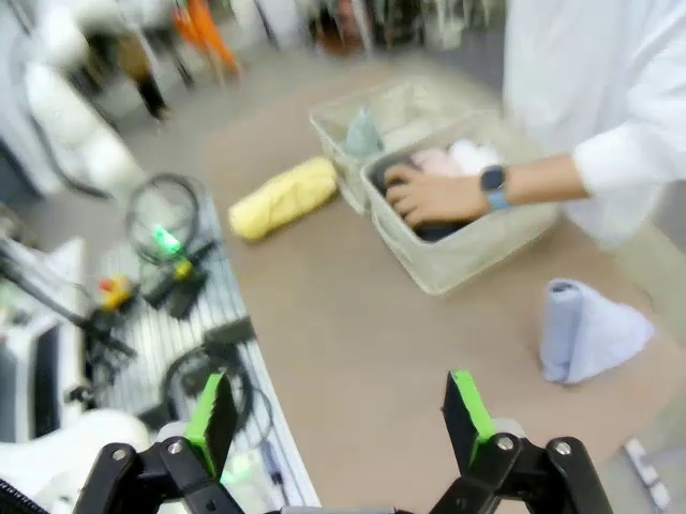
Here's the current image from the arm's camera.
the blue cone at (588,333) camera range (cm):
40
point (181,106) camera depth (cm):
332
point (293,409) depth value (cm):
57
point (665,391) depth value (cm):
43
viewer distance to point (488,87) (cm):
230
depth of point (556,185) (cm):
45
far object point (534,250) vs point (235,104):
point (235,104)
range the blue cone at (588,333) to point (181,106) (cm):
381
